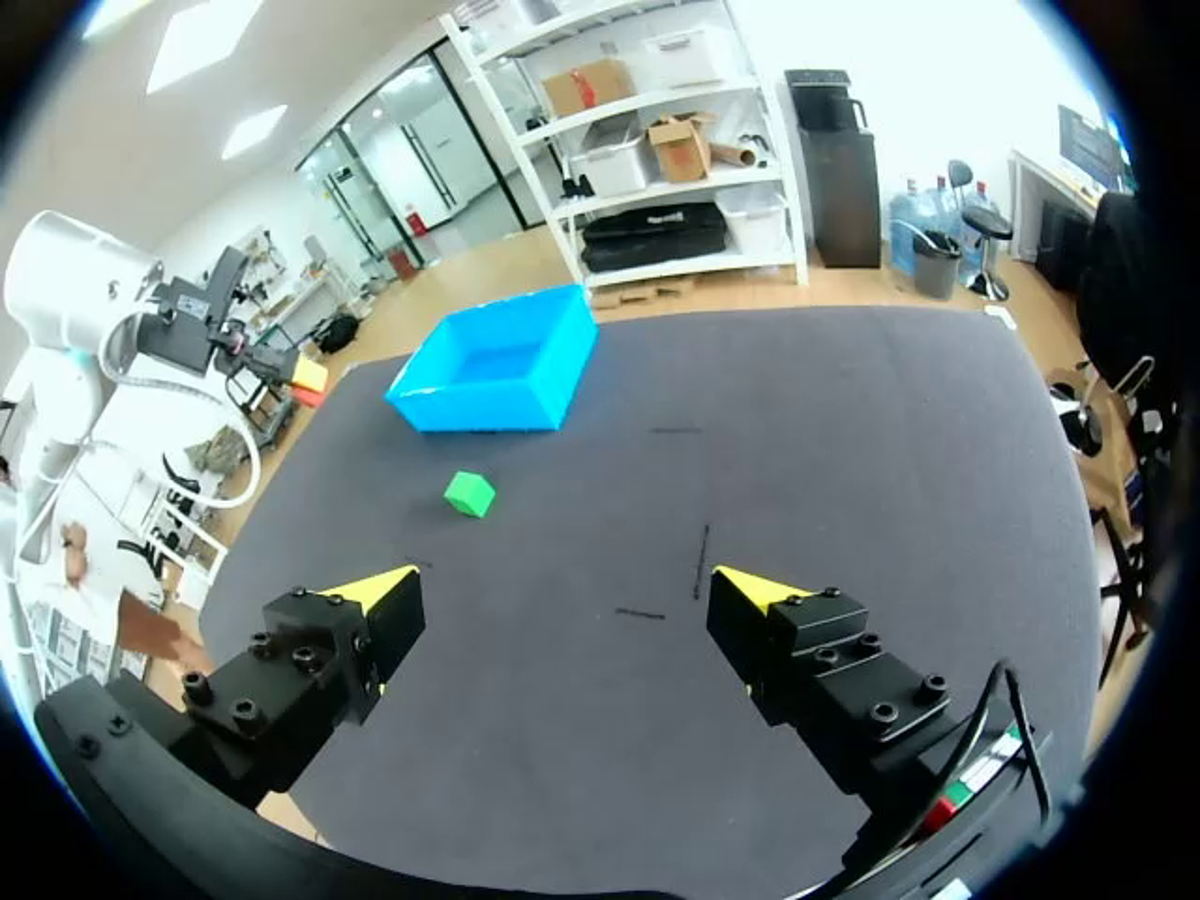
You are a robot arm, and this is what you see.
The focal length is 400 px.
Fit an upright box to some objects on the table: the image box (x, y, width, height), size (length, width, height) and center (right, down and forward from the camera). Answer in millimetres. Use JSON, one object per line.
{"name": "green cube", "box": [444, 471, 51, 47], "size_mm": [35, 34, 27], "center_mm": [-120, 46, 361]}

